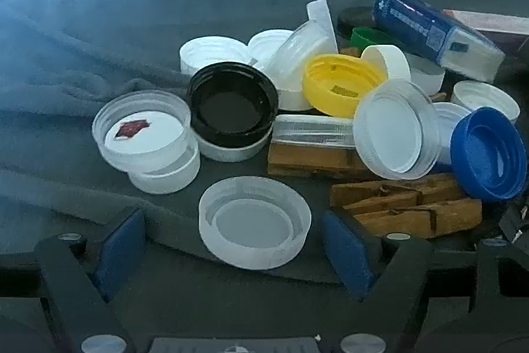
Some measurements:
For someone being photographed and looking back at this camera, is the blue cap located at (x=489, y=157) on their left or right?
left
Reading the scene right to left like a line of text, which comes first, the blue cap located at (x=489, y=157) or the yellow lid located at (x=336, y=82)?
the blue cap
A curtain drawn sideways across the camera's view hides the yellow lid located at (x=336, y=82) sooner than the black lid located at (x=231, y=98). Was it drawn from the left or right?
right
